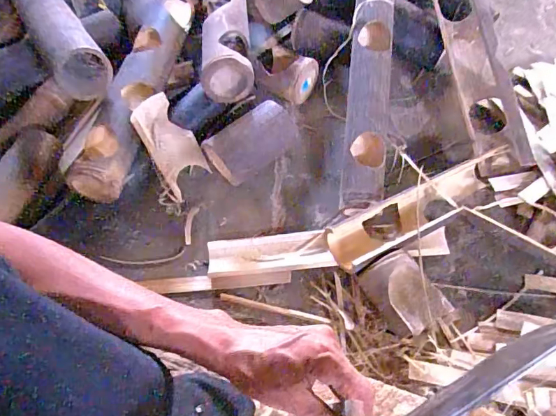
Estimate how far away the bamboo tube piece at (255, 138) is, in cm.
72.2
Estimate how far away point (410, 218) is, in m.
0.612
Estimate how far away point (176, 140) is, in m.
0.664
